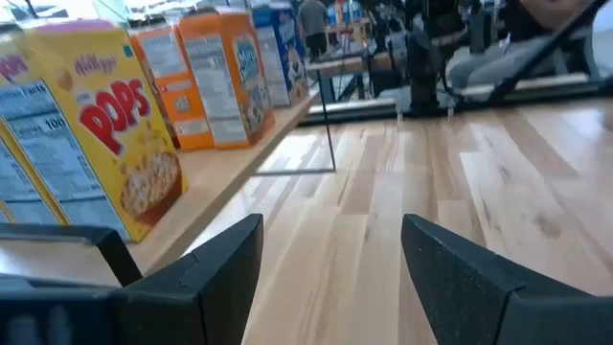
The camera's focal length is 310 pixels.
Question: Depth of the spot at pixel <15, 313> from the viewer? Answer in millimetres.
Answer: About 36 millimetres.

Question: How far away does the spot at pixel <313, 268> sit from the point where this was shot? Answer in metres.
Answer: About 0.349 metres.

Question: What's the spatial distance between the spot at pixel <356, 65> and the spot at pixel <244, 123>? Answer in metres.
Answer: About 1.562 metres.

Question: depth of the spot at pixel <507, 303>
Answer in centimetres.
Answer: About 5.7 centimetres.

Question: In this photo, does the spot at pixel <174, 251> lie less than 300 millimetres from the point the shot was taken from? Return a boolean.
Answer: True

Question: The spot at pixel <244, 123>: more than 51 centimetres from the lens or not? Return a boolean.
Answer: False

